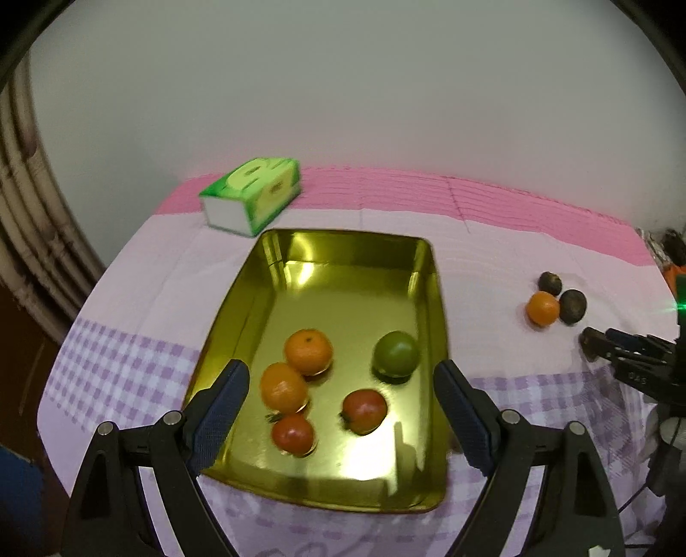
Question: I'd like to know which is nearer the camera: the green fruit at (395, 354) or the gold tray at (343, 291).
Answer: Going with the green fruit.

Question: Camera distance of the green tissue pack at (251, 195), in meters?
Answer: Roughly 0.304 m from the viewpoint.

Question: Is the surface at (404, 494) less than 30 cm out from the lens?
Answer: yes

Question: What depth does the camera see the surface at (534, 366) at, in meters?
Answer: Roughly 0.202 m.

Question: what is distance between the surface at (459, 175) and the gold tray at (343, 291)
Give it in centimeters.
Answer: Around 36.4 cm, point to point.

